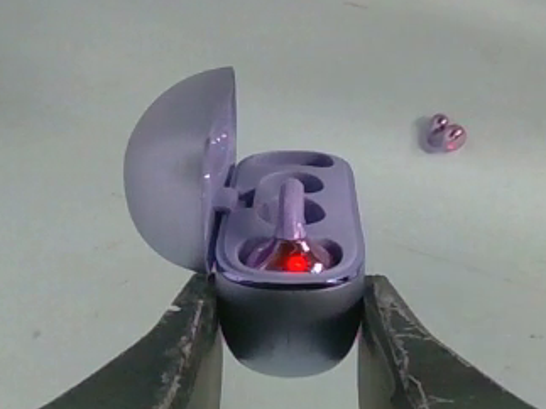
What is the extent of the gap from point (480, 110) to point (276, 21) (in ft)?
0.576

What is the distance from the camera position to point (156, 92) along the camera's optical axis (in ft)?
1.778

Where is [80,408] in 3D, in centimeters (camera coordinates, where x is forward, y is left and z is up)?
(8.0, 2.1, -2.2)

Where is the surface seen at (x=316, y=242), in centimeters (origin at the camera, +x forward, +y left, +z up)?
(13.1, -0.8, -0.7)

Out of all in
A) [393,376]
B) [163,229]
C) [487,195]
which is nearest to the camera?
[393,376]

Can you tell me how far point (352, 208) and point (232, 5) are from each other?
475 millimetres

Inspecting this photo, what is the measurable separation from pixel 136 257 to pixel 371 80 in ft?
0.693

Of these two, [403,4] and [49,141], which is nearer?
[49,141]

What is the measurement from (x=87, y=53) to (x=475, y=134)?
301 millimetres

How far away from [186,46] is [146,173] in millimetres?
455

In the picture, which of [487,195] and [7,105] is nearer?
[487,195]

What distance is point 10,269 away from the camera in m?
0.472

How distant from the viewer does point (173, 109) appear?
136 mm

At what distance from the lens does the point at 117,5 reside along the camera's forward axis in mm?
598

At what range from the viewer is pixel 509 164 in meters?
0.479

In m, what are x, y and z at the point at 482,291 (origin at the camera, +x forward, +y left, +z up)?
(0.432, -0.126, -0.052)

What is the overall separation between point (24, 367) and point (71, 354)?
28 millimetres

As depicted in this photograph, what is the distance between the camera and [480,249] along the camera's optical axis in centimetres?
44.8

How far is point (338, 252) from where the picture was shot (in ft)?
0.430

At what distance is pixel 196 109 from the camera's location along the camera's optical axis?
0.443ft

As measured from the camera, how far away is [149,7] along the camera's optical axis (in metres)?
0.593

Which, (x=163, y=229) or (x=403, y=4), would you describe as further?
(x=403, y=4)

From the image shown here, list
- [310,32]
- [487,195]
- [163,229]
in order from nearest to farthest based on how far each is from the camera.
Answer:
[163,229]
[487,195]
[310,32]
